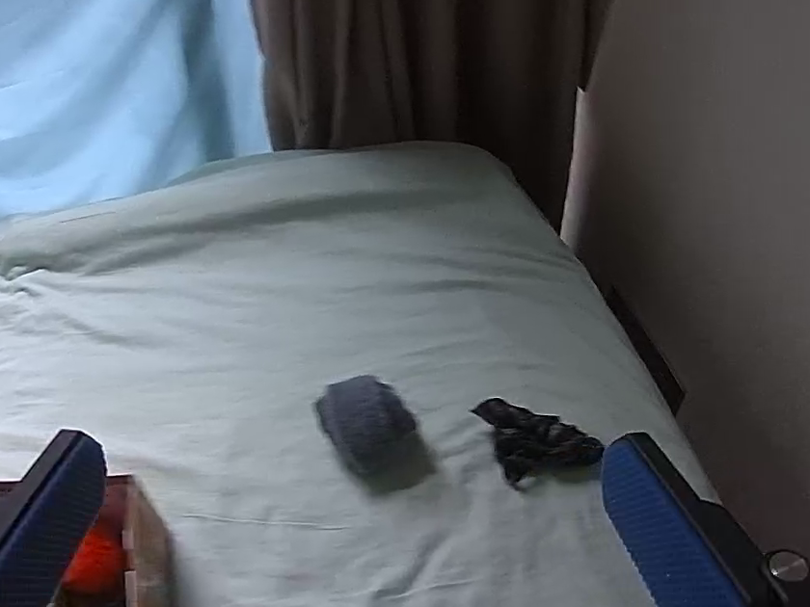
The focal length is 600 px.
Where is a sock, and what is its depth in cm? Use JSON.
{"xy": [372, 428], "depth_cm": 51.1}
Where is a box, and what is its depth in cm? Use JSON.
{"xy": [150, 587], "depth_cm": 40.2}
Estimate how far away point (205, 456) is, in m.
0.564
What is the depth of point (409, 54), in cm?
92.6
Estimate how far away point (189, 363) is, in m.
0.658
